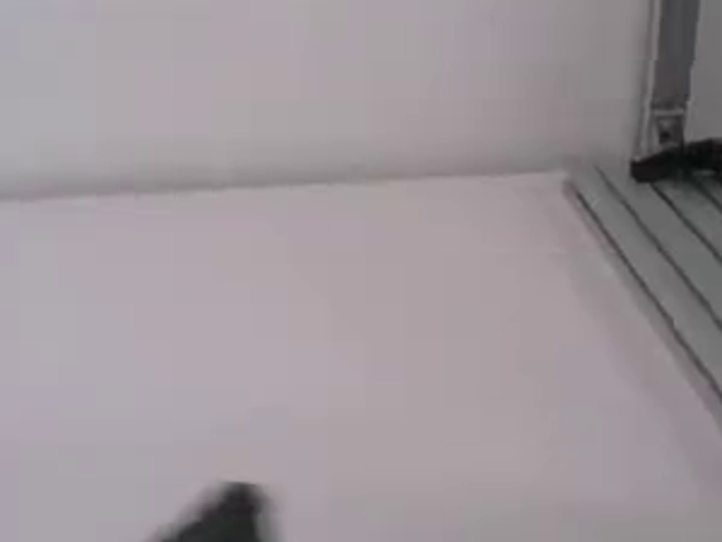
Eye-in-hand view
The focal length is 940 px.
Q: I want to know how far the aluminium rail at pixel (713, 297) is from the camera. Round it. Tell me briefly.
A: The aluminium rail at pixel (713, 297) is at a depth of 0.64 m.
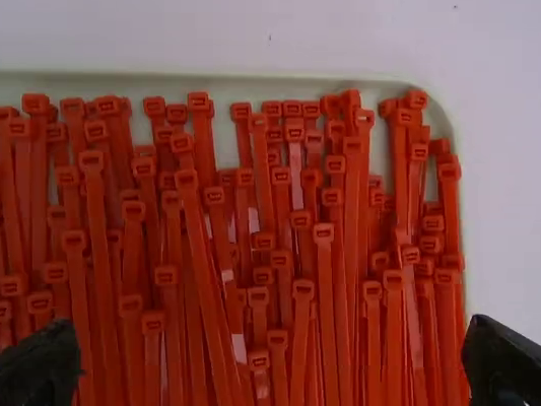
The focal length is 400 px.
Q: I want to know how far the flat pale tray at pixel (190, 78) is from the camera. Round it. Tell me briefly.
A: The flat pale tray at pixel (190, 78) is at a depth of 0.18 m.
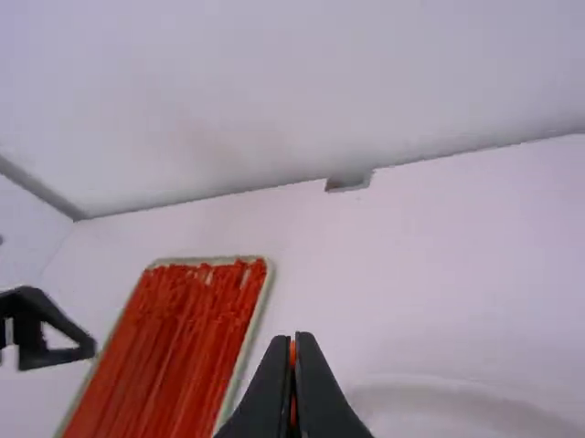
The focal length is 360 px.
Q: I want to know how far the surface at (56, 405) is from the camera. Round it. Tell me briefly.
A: The surface at (56, 405) is at a depth of 0.50 m.
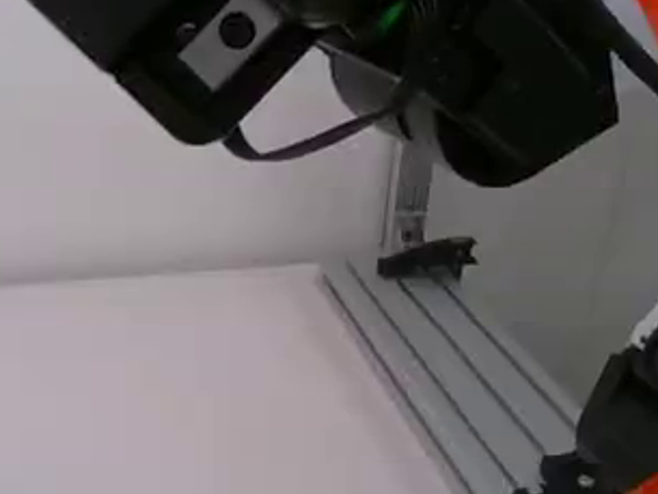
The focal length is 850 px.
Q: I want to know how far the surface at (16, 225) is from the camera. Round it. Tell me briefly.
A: The surface at (16, 225) is at a depth of 0.86 m.
